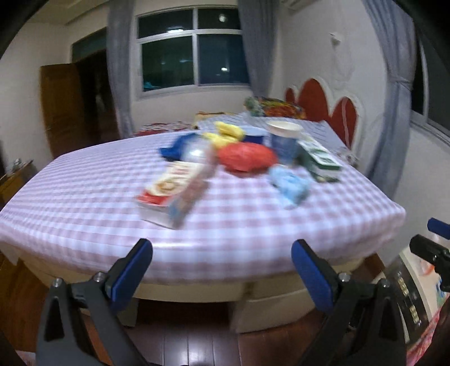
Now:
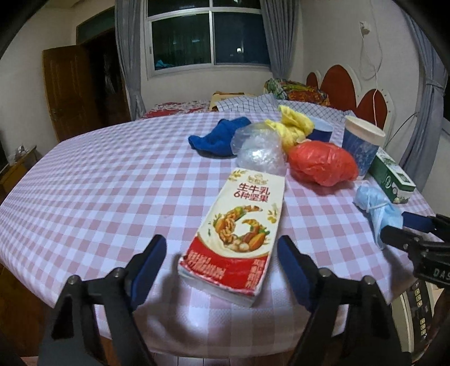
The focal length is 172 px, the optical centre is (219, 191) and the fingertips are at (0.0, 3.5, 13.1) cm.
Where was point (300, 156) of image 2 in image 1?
[224, 152]
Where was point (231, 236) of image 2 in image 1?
[163, 188]
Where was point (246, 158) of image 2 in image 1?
[186, 156]
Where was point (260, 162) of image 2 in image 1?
[195, 157]
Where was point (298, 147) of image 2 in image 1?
[224, 147]
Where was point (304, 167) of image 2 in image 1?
[225, 159]
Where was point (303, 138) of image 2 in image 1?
[236, 142]
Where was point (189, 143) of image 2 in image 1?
[160, 153]
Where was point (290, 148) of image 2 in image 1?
[223, 150]
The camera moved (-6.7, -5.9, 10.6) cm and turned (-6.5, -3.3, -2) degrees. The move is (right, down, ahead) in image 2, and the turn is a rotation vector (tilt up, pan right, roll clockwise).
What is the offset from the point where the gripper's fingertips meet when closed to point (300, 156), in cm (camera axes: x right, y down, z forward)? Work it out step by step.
Match in image 1: (224, 152)
Lens distortion: too large to triangulate
Depth by eye ~ 17.8 cm
Right of the camera ~ 9.3 cm
Down from the camera ~ -4.0 cm
Offset = (right, down, depth) - fingertips = (9.3, -4.0, 17.8) - (0.0, 3.5, 13.1) = (9.3, -7.5, 4.7) cm
Between the fingers? no
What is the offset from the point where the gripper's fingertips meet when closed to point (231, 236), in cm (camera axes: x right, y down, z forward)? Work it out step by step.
Match in image 1: (163, 188)
Lens distortion: small
Corrected for the turn = (163, 188) rotated by (6.5, 3.3, 2) degrees = (174, 167)
Shift in y = 167 - 236 = -69 px
Pixels from centre = 167 - 191 = -24 px
Depth = (focal length * move down - pixels from centre * move ahead) / shift = (172 * (-5.9) - (-24) * 10.6) / (-69) = (-1014.8 - (-254.4)) / (-69) = -760.4 / (-69) = 11.0 cm
Right of the camera = (x - centre x) * depth / focal length = (231 - 219) * 11.0 / 172 = 0.8 cm
Down from the camera = (y - centre y) * depth / focal length = (236 - 191) * 11.0 / 172 = 2.9 cm
Offset = (right, down, depth) - fingertips = (0.8, 2.9, 11.0) - (0.0, 3.5, 13.1) = (0.8, -0.6, -2.1) cm
Between the fingers? maybe
